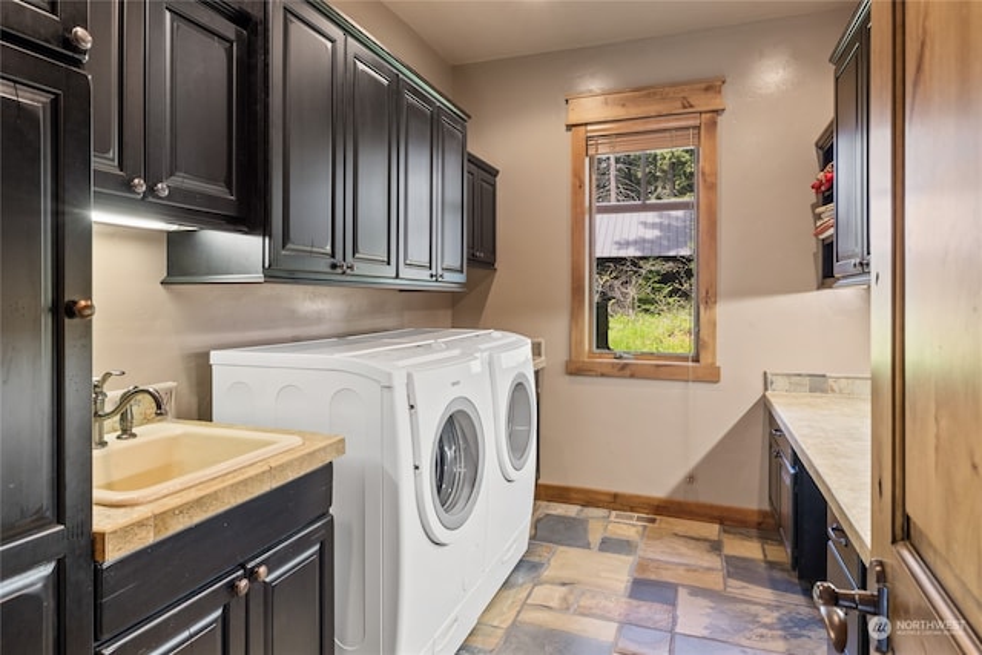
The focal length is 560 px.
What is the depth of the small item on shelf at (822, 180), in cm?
287.3
